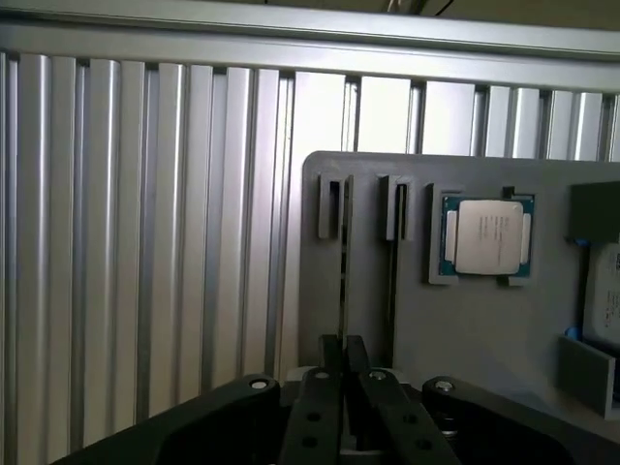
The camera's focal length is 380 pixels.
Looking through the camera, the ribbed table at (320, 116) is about 227 mm away.
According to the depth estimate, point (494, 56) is 231 mm from the camera.
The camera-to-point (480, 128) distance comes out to 233 mm.
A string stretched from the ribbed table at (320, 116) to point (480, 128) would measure 99 mm.
